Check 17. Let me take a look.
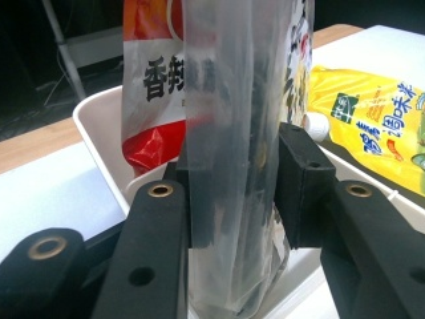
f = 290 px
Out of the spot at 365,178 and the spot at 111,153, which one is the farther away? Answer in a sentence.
Of the spot at 365,178 and the spot at 111,153, the camera is farther from the spot at 111,153.
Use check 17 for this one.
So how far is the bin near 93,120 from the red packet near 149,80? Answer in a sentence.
From the bin near 93,120 to the red packet near 149,80 it is 0.056 m.
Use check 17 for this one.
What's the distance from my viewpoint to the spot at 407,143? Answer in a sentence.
The spot at 407,143 appears at a camera distance of 0.242 m.
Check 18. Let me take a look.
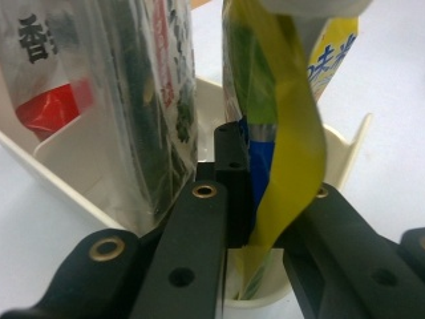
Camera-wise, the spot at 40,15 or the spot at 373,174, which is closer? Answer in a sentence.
For the spot at 40,15 versus the spot at 373,174, closer to the camera is the spot at 40,15.
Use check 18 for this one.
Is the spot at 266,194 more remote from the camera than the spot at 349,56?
no
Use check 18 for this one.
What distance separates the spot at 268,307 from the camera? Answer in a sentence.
The distance between the lens and the spot at 268,307 is 0.175 m.
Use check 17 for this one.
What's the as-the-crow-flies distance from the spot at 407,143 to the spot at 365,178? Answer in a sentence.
The segment joining the spot at 407,143 and the spot at 365,178 has a length of 0.095 m.
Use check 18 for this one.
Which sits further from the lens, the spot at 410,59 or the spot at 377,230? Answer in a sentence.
Of the spot at 377,230 and the spot at 410,59, the one farther from the camera is the spot at 410,59.
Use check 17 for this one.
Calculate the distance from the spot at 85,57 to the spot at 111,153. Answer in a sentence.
The 3D distance between the spot at 85,57 and the spot at 111,153 comes to 1.511 m.
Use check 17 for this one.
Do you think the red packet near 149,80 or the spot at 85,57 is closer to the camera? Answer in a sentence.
Looking at the red packet near 149,80 and the spot at 85,57, the camera sits closer to the red packet near 149,80.
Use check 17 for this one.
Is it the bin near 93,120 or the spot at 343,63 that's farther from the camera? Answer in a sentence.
Ranking the bin near 93,120 and the spot at 343,63 by depth, the farther comes out as the spot at 343,63.
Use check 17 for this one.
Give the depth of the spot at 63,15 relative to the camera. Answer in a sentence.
The distance between the lens and the spot at 63,15 is 1.435 m.
